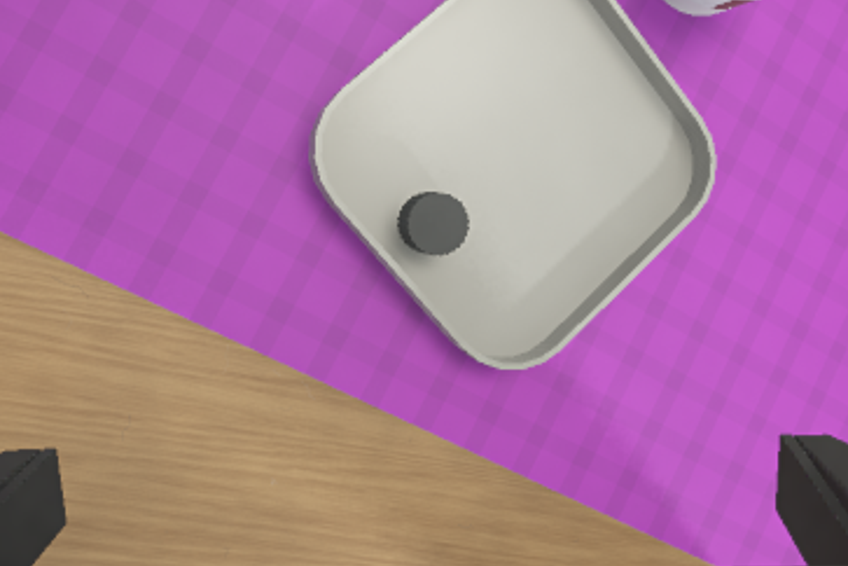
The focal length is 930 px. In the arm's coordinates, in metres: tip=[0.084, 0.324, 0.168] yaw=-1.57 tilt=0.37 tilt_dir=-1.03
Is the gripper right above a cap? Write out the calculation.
Cap: pixel (433, 223)
Spot straight below the gripper: (265, 291)
Error right in the image: about 0.058 m
Error up in the image: about 0.024 m
Image right, in the arm's axes = (cos(yaw), sin(yaw)) = (cos(-1.57), sin(-1.57)) = (0.001, -1.000)
Image up, in the arm's axes = (-sin(yaw), cos(yaw)) = (1.000, 0.001)
Move = error right * image right + error up * image up = 0.058 * (0.001, -1.000) + 0.024 * (1.000, 0.001) = (0.024, -0.058) m
Target = tip + move = (0.084, 0.324) + (0.024, -0.058) = (0.108, 0.266) m
Distance to move = sqrt(0.024^2 + (-0.058)^2) = 0.063 m
Lined up (within 0.02 m)? 0.063 >= 0.02, so no
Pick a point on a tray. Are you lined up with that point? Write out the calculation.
Tray: pixel (522, 155)
Spot straight below the gripper: (265, 291)
Error right in the image: about 0.099 m
Error up in the image: about 0.049 m
Image right, in the arm's axes = (cos(yaw), sin(yaw)) = (cos(-1.57), sin(-1.57)) = (0.001, -1.000)
Image up, in the arm's axes = (-sin(yaw), cos(yaw)) = (1.000, 0.001)
Move = error right * image right + error up * image up = 0.099 * (0.001, -1.000) + 0.049 * (1.000, 0.001) = (0.049, -0.099) m
Target = tip + move = (0.084, 0.324) + (0.049, -0.099) = (0.133, 0.225) m
Distance to move = sqrt(0.049^2 + (-0.099)^2) = 0.110 m
Lined up (within 0.02 m)? 0.110 >= 0.02, so no
